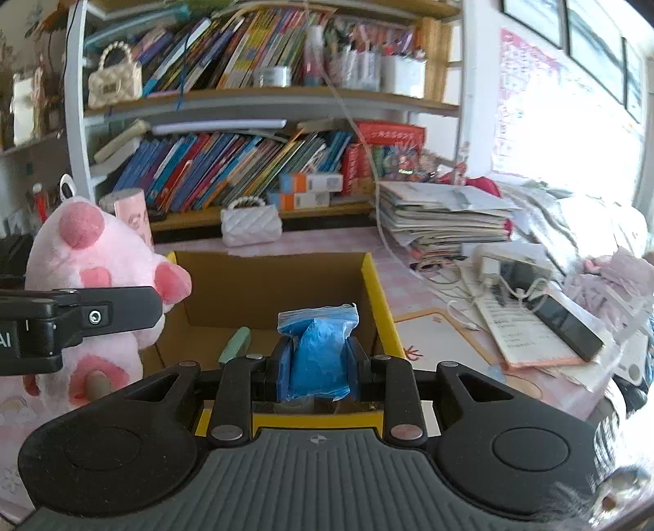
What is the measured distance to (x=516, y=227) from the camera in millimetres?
565

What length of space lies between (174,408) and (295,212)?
2.154 feet

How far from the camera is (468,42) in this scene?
1.776 feet

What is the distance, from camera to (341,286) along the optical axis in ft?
1.180

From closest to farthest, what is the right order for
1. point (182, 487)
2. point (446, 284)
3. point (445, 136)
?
point (182, 487) → point (446, 284) → point (445, 136)

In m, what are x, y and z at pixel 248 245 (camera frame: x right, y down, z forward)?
(-0.137, -0.052, 0.616)

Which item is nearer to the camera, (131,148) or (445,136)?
(131,148)

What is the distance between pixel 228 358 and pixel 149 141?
22.42 inches

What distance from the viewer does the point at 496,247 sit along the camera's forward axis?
1.680ft

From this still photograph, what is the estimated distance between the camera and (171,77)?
1.691 ft

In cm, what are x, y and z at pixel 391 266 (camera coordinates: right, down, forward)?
(14.3, -0.7, 55.9)

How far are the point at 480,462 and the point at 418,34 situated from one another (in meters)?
0.884

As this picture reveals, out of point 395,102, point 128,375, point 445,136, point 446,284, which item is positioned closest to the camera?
point 128,375

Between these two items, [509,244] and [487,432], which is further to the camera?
[509,244]

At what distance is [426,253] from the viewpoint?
0.581 m

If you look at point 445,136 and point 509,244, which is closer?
point 509,244

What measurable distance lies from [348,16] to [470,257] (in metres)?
0.647

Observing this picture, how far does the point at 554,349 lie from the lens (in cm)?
33.5

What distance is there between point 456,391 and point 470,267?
0.524 m

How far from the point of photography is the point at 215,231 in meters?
0.664

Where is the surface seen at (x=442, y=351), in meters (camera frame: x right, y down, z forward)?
(0.165, 0.106, 0.365)

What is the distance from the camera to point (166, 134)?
60.2 cm

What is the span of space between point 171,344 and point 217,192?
0.462 meters
